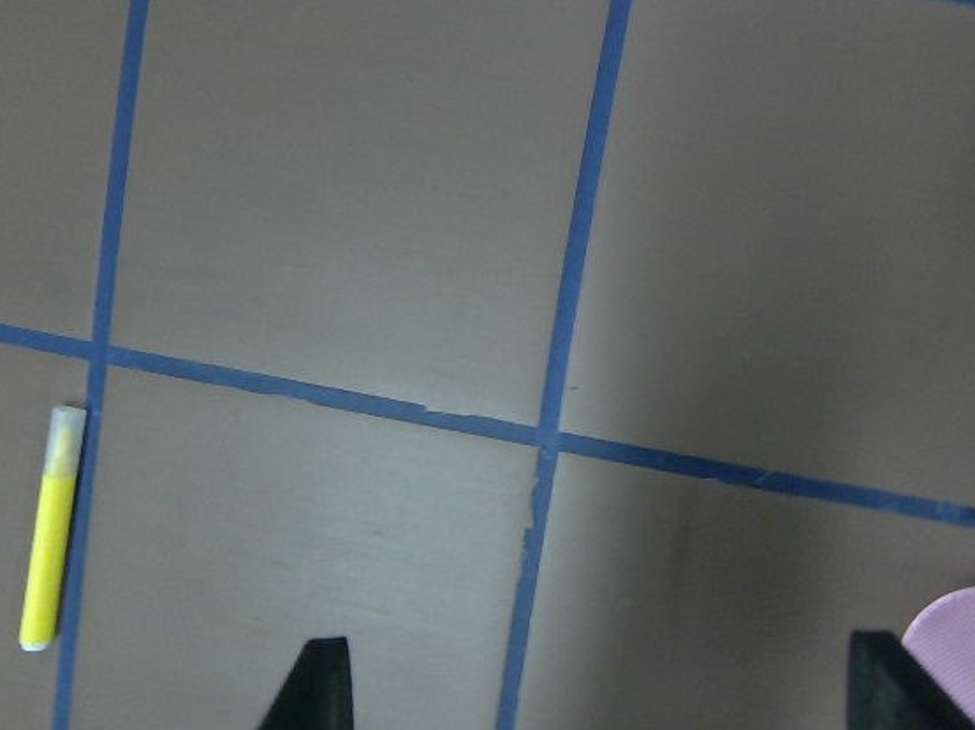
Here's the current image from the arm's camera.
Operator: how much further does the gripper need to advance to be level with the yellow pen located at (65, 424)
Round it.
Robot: About 10 inches.
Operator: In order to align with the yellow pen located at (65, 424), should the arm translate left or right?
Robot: Left, as far as I can tell.
